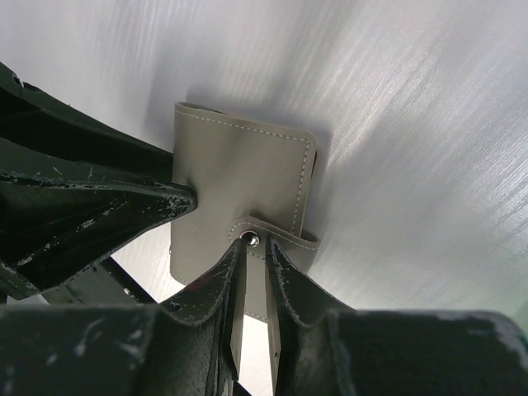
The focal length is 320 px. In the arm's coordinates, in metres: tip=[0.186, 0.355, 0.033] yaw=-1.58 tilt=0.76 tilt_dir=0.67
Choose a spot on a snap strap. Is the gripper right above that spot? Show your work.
Snap strap: at (287, 238)
Going straight down, the gripper lands at: (261, 240)
Error right in the picture ≈ 0.012 m
Error up in the picture ≈ 0.003 m
Picture right, in the arm's axes = (cos(yaw), sin(yaw)) = (cos(-1.58), sin(-1.58)) = (-0.009, -1.000)
Picture up, in the arm's axes = (-sin(yaw), cos(yaw)) = (1.000, -0.009)
Move = error right * picture right + error up * picture up = 0.012 * (-0.009, -1.000) + 0.003 * (1.000, -0.009) = (0.003, -0.012) m
New position = tip + move = (0.186, 0.355) + (0.003, -0.012) = (0.189, 0.343) m
Length of the move = sqrt(0.003^2 + (-0.012)^2) = 0.012 m
Lined up (within 0.02 m)? 0.012 < 0.02, so yes
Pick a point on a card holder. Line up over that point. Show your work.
Card holder: at (239, 173)
Going straight down, the gripper lands at: (261, 240)
Error right in the picture ≈ -0.013 m
Error up in the picture ≈ 0.030 m
Picture right, in the arm's axes = (cos(yaw), sin(yaw)) = (cos(-1.58), sin(-1.58)) = (-0.009, -1.000)
Picture up, in the arm's axes = (-sin(yaw), cos(yaw)) = (1.000, -0.009)
Move = error right * picture right + error up * picture up = -0.013 * (-0.009, -1.000) + 0.030 * (1.000, -0.009) = (0.030, 0.013) m
New position = tip + move = (0.186, 0.355) + (0.030, 0.013) = (0.216, 0.368) m
Length of the move = sqrt(0.030^2 + 0.013^2) = 0.033 m
Lined up to begin with (within 0.02 m)? 0.033 >= 0.02, so no
